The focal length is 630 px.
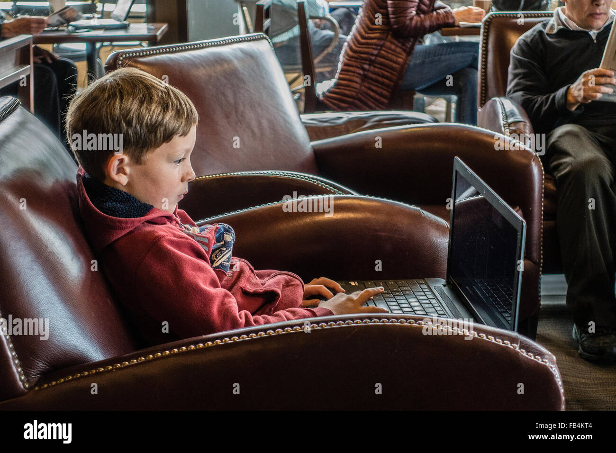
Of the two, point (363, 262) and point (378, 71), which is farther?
point (378, 71)

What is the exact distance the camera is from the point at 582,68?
213cm

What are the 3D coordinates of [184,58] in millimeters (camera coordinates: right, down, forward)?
(-310, -422, 1583)

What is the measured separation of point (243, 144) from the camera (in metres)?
1.63

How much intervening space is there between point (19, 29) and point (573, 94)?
2493mm

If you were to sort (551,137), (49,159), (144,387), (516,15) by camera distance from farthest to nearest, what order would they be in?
(516,15) > (551,137) > (49,159) > (144,387)

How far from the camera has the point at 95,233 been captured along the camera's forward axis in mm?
917

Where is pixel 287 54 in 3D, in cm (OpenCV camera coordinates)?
(-11, -92, 338)

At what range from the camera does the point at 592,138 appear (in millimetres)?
1932

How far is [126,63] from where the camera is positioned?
1.49m

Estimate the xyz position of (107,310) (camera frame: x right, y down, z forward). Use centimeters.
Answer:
(-28, 12, 89)

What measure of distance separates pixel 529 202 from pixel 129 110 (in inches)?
43.6

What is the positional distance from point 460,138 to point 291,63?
1.89m

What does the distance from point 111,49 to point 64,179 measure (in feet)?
14.7

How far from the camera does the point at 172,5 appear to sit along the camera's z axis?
385 cm

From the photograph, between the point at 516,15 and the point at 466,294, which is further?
the point at 516,15

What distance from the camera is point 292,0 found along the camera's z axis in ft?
10.6

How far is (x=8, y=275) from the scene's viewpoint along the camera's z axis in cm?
74

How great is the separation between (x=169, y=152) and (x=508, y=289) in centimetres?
58

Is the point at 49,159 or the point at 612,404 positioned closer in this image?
the point at 49,159

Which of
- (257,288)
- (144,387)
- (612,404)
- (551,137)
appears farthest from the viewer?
(551,137)

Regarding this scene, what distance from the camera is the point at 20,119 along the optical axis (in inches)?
38.1

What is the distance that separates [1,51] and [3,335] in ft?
6.30
